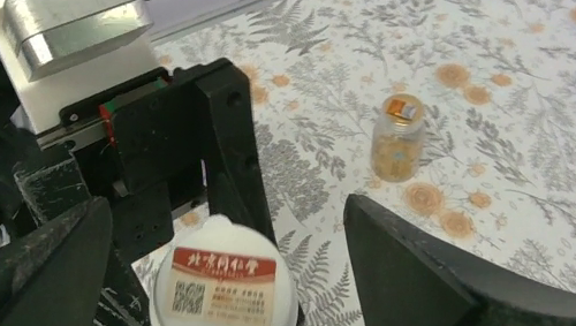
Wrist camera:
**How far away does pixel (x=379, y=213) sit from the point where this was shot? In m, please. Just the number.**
0.13

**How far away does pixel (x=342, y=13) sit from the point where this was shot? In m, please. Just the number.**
0.72

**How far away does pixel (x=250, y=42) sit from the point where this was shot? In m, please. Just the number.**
0.70

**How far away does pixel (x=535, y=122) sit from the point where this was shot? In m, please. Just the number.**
0.59

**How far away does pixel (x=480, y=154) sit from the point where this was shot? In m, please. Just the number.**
0.57

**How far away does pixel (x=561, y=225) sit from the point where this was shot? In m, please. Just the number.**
0.52

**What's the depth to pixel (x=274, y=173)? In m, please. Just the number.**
0.57

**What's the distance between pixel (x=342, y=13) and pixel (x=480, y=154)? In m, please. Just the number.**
0.28

